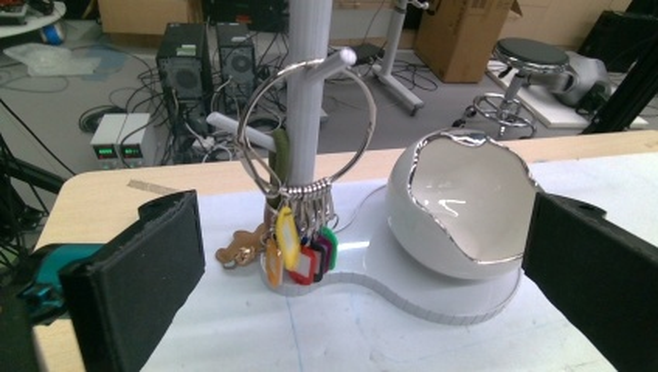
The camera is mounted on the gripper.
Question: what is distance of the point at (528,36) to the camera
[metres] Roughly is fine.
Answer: 2.72 metres

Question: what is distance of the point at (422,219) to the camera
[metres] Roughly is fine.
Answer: 0.26 metres

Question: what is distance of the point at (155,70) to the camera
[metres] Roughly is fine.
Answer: 1.96 metres

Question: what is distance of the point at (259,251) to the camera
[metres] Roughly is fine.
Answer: 0.30 metres

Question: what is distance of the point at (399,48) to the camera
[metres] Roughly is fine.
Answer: 2.61 metres

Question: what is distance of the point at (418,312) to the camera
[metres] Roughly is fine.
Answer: 0.29 metres

